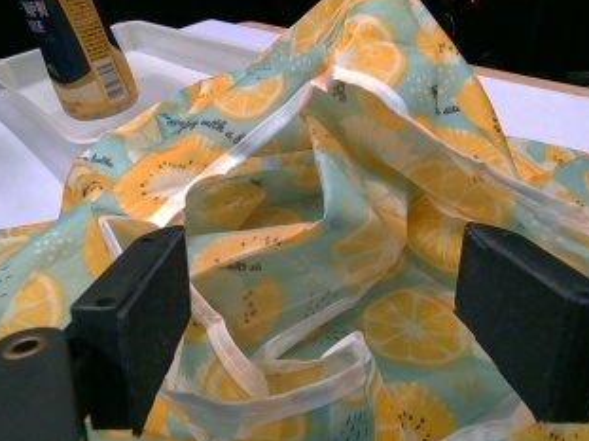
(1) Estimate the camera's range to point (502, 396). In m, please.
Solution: 0.164
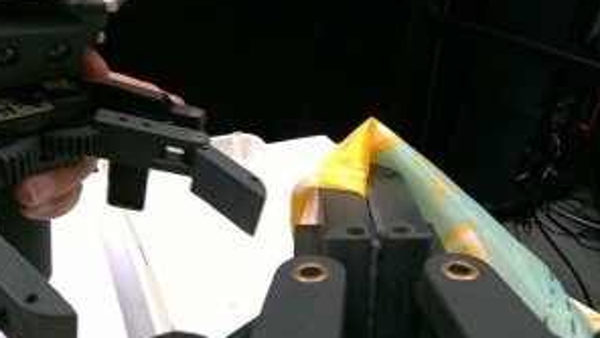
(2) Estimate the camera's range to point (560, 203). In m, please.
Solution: 1.834
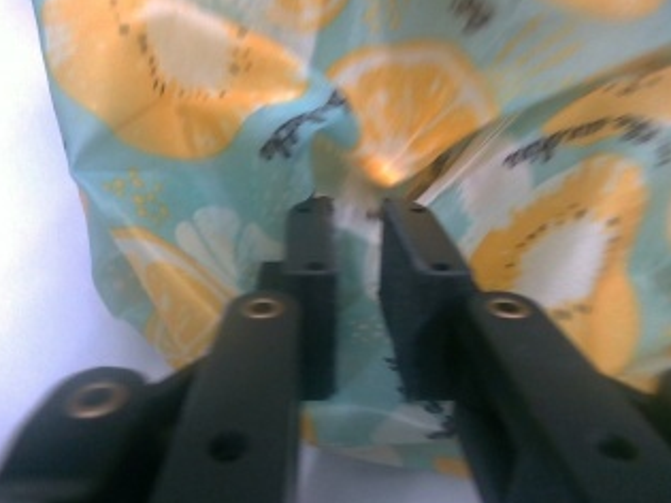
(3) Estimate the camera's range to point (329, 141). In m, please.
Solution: 0.097
